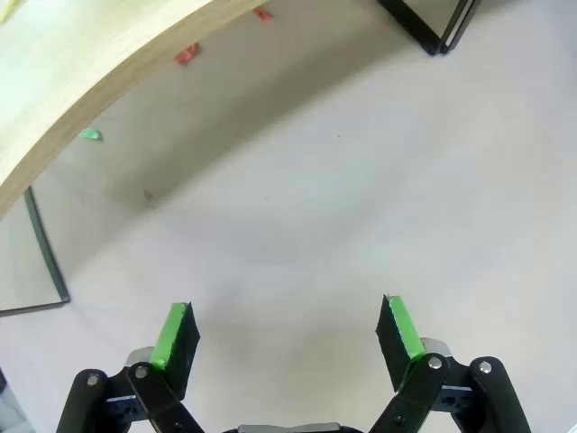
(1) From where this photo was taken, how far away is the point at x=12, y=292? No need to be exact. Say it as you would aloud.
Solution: twenty-six centimetres
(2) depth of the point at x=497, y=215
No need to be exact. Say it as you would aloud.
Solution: twenty-two centimetres
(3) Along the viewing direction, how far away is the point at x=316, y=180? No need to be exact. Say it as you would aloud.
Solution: twenty-four centimetres
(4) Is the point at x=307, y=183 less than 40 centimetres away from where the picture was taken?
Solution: yes
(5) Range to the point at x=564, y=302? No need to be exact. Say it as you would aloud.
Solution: twenty-one centimetres
